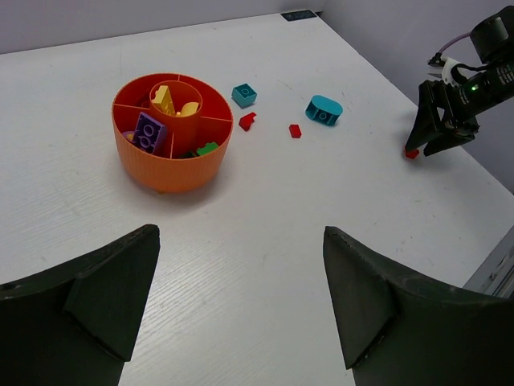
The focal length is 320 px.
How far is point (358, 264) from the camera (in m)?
0.098
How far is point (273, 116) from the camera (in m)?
0.580
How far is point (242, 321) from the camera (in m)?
0.378
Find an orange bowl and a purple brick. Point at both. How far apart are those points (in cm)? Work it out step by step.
Orange bowl: at (163, 172), depth: about 37.6 cm
Purple brick: at (150, 133), depth: about 37.0 cm
Offset in the image plane: about 4.8 cm
Depth offset = 37.6 - 37.0 = 0.6 cm
Straight-line distance = sqrt(offset in the image plane^2 + depth offset^2) = sqrt(4.8^2 + 0.6^2) = 4.8 cm
